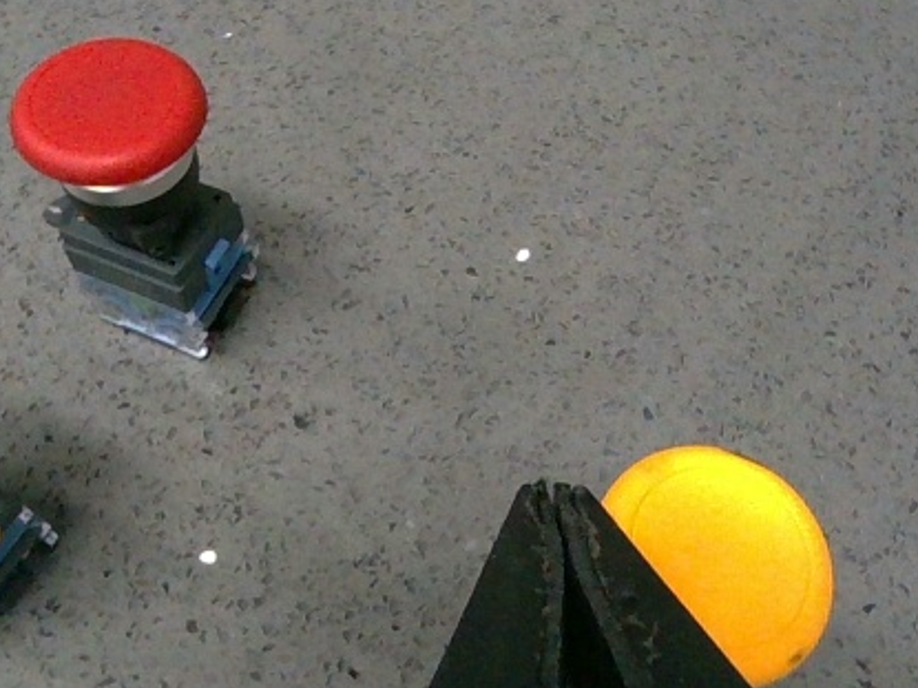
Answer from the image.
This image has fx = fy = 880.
> Counting pixel columns from the left edge, does the red-capped button at column 111, row 109 sit in a higher-numbered column than the yellow button at column 717, row 523?
No.
> Counting pixel columns from the left edge, does the yellow button at column 717, row 523 come before the middle column?
No.
